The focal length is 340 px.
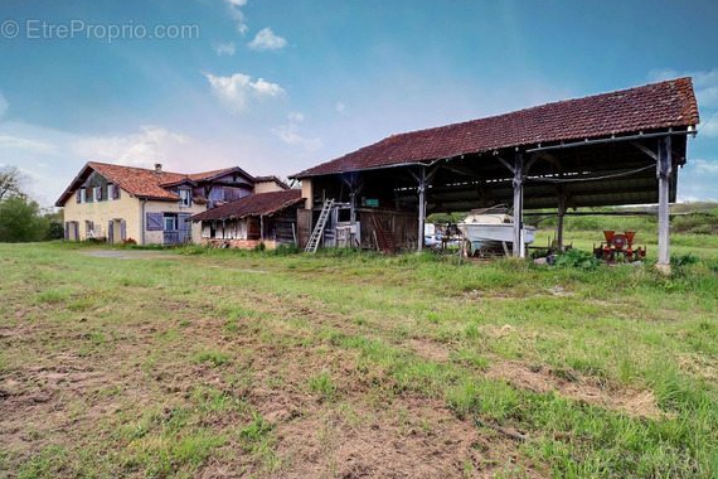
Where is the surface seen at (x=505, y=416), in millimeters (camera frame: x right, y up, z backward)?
(1150, -1387, -2628)

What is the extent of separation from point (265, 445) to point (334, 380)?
1014mm

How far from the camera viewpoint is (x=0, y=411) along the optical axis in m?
2.65

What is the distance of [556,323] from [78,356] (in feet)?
20.2

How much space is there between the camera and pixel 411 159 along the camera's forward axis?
528 inches

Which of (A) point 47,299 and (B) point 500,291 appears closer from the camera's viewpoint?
(A) point 47,299

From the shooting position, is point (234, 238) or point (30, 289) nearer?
point (30, 289)

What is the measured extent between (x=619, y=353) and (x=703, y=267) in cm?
686

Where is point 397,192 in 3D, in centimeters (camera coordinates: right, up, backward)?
(216, 262, -1890)

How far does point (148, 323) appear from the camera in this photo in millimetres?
4886

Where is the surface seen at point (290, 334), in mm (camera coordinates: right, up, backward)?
(-888, -1237, -4399)

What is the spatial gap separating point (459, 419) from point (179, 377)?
101 inches

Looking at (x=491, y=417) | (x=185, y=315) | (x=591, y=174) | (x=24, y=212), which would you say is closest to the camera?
(x=491, y=417)

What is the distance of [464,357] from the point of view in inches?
143

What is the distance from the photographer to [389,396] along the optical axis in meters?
2.91

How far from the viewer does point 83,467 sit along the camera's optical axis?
6.72ft

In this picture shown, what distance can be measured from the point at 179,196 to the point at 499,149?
2350 cm

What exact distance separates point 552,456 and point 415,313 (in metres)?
3.47

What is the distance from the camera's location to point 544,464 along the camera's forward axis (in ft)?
6.85

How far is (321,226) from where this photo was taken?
17.0 meters

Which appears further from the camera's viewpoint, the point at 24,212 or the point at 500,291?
the point at 24,212

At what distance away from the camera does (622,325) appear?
4813 millimetres

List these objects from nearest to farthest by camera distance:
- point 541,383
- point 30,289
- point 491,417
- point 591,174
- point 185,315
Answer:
point 491,417, point 541,383, point 185,315, point 30,289, point 591,174
